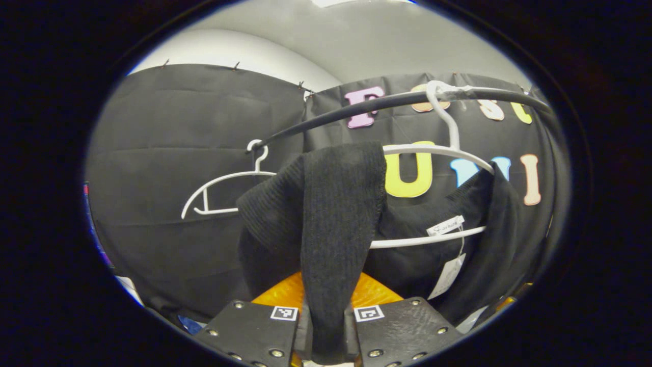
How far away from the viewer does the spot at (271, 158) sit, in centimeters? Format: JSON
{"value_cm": 103.6}
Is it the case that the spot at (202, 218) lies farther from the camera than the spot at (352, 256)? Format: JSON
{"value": true}
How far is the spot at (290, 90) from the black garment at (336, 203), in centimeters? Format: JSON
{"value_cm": 162.8}
